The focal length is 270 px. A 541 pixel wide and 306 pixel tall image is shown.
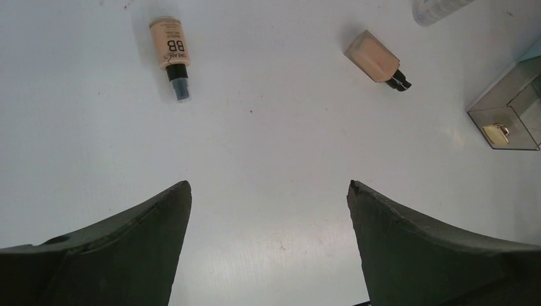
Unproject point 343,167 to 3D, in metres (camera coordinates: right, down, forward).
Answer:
(0.103, 0.019, 0.396)

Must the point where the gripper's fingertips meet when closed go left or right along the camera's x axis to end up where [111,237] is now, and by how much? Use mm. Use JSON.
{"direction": "left", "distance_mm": 43}

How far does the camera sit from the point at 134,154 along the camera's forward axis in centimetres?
34.1

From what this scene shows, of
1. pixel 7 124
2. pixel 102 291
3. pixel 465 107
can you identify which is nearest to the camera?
pixel 102 291

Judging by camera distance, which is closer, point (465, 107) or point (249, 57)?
point (249, 57)

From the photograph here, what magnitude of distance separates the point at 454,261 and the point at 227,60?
1.138 feet

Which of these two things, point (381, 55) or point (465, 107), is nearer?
point (381, 55)

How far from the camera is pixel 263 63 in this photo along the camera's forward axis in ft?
1.210

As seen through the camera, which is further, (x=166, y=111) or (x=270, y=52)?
(x=270, y=52)

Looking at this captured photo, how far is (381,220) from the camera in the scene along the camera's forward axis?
0.103m

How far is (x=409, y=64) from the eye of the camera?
0.411 meters

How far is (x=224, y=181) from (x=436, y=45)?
38.0 cm

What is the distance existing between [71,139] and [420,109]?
0.480 m

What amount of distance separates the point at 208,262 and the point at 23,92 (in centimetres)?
30.1

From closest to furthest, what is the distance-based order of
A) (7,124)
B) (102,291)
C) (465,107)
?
(102,291) < (7,124) < (465,107)

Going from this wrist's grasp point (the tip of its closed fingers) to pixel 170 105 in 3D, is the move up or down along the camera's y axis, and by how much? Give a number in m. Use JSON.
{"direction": "up", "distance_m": 0.079}

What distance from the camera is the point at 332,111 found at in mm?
390

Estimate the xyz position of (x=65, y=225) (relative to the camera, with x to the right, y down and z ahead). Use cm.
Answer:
(-24.9, 8.7, 32.7)

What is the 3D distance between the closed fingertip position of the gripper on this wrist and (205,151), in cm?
22.6

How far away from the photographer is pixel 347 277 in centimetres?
40.2

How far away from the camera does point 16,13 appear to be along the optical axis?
1.023ft

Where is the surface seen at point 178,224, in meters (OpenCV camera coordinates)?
(-0.044, 0.033, 0.127)

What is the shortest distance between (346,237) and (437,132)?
21.6 centimetres

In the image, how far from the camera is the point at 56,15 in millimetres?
320

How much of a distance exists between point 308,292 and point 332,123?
0.802ft

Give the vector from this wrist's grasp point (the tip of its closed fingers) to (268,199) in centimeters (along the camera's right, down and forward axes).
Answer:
(-0.3, 4.5, 22.6)

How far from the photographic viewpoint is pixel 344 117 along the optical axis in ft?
1.291
